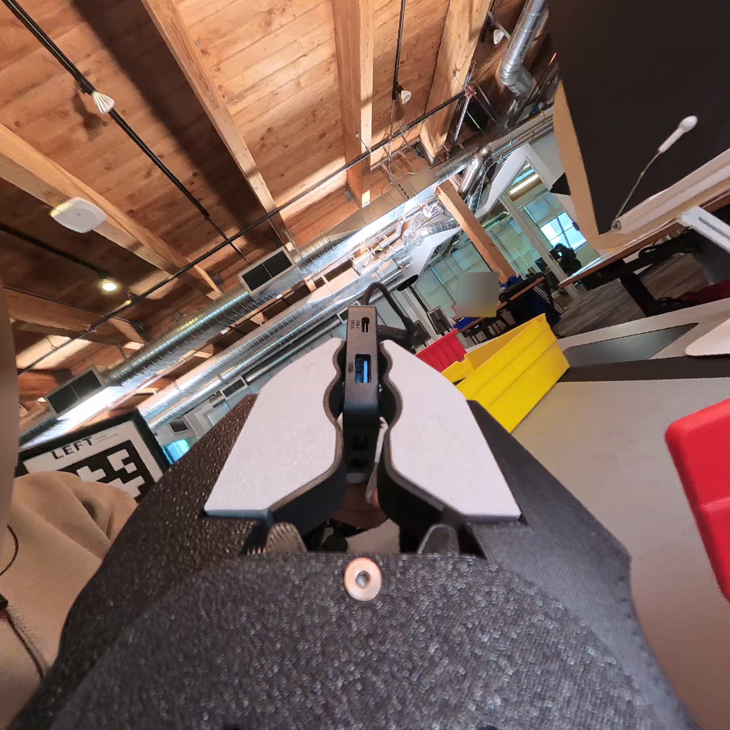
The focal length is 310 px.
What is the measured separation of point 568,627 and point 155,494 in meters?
0.078

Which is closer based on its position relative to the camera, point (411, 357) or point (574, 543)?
point (574, 543)

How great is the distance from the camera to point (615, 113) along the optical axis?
0.329 m

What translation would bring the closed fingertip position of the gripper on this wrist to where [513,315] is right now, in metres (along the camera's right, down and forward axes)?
(1.766, -0.585, 3.487)

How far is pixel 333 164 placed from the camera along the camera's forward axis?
12.815ft

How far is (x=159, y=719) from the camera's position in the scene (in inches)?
1.44

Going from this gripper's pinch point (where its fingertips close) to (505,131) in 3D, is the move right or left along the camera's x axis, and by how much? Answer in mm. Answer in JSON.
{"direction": "right", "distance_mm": 1876}

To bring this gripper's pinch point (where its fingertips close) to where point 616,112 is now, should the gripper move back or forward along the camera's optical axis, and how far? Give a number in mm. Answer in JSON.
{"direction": "forward", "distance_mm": 185}

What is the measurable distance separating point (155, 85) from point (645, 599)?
10.812ft

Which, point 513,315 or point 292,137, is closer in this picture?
point 292,137

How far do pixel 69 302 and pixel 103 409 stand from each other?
1.499m

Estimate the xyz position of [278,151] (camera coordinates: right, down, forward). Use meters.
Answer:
(-0.908, -2.255, 3.229)

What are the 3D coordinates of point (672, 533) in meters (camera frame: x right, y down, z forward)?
(0.179, 0.098, 0.178)

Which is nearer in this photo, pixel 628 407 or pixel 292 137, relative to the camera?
pixel 628 407

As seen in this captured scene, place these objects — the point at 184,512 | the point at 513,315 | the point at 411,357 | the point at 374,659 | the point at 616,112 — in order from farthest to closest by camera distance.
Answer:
the point at 513,315, the point at 616,112, the point at 411,357, the point at 184,512, the point at 374,659

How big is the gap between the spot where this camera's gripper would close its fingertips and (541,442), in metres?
0.317

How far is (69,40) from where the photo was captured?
1.744 m

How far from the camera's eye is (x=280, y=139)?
10.252 feet

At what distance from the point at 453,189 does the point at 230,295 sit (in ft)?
11.790

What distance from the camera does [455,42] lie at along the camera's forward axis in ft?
10.093

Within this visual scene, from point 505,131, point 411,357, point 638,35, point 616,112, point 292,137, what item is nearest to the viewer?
point 411,357

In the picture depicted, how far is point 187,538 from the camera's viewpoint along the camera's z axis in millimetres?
58

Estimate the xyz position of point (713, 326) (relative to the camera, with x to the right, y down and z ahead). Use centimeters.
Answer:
(41.3, -4.5, 36.3)

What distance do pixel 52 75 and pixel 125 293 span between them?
229.0 cm

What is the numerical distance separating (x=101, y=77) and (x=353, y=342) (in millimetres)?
3072

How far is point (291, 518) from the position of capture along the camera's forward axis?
6.5 cm

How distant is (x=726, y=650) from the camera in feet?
0.409
